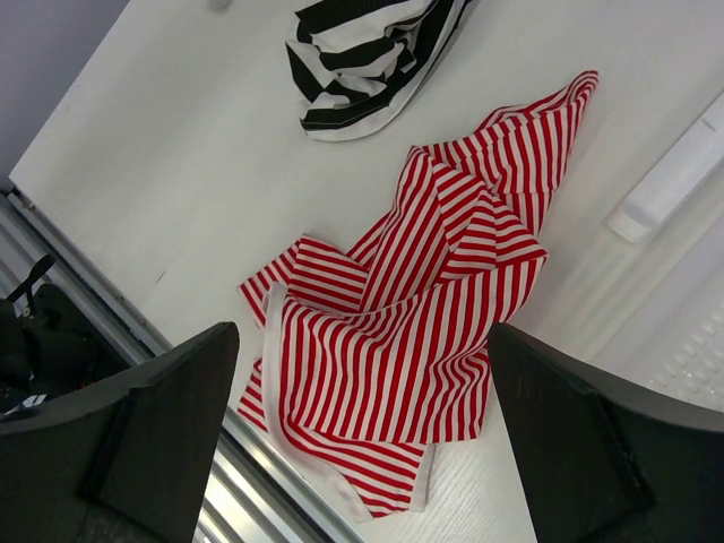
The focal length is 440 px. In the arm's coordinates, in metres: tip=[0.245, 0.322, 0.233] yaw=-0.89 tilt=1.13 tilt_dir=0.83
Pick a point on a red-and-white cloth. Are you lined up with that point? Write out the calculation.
Red-and-white cloth: pixel (370, 373)
Going straight down, the gripper lands at: (432, 356)
Error right in the image: about -0.043 m
Error up in the image: about -0.010 m
Image right, in the arm's axes = (cos(yaw), sin(yaw)) = (cos(-0.89), sin(-0.89)) = (0.629, -0.777)
Image up, in the arm's axes = (-sin(yaw), cos(yaw)) = (0.777, 0.629)
Move = error right * image right + error up * image up = -0.043 * (0.629, -0.777) + (-0.010) * (0.777, 0.629) = (-0.035, 0.027) m
Target = tip + move = (0.245, 0.322) + (-0.035, 0.027) = (0.210, 0.349) m
Length of the move = sqrt((-0.035)^2 + 0.027^2) = 0.044 m
Lined up (within 0.02 m)? 0.044 >= 0.02, so no
